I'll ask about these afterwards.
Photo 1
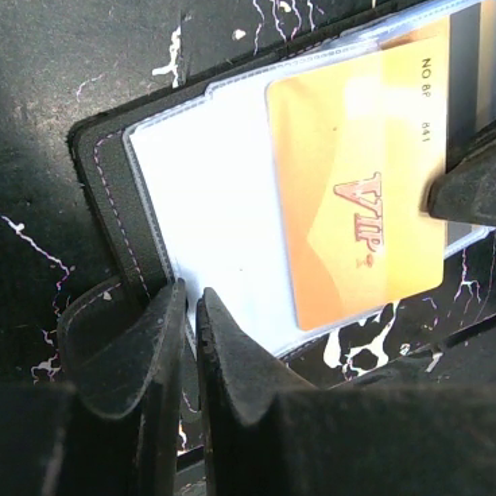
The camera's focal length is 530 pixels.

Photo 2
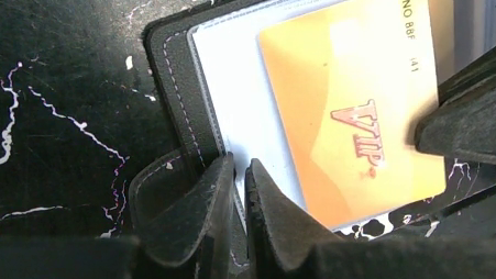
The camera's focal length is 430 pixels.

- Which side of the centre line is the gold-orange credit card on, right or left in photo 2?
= right
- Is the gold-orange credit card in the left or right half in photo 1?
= right
